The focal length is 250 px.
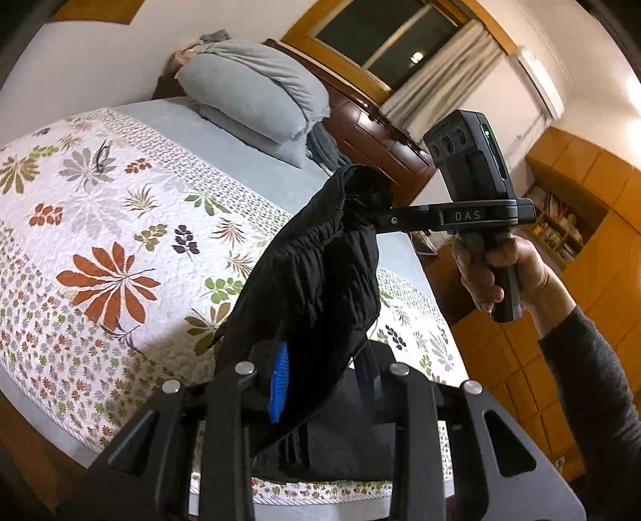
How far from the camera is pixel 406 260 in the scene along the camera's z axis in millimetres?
1277

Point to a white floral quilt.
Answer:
(100, 249)

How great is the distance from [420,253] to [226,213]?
1896 mm

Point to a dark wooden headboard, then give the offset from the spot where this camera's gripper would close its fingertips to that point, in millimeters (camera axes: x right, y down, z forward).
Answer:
(372, 132), offset (418, -1094, 1641)

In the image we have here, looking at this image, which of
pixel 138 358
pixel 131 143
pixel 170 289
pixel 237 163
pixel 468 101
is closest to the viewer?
pixel 138 358

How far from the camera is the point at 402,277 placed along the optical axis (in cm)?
105.8

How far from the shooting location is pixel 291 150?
1143 millimetres

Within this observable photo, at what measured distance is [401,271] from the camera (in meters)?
1.090

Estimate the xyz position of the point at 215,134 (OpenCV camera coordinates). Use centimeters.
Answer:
(-45.8, -56.1, 89.3)

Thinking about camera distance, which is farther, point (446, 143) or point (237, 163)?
point (237, 163)

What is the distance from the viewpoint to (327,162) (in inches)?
56.50

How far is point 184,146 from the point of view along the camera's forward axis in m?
0.676

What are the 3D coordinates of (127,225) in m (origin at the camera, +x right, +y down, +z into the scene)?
(-0.368, -0.071, 0.356)

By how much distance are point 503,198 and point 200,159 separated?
824 millimetres

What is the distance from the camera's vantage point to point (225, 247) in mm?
532

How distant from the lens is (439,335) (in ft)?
2.830

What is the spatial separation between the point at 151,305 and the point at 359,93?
2.012 m

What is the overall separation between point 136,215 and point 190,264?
164 millimetres

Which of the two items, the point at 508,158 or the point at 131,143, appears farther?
the point at 508,158
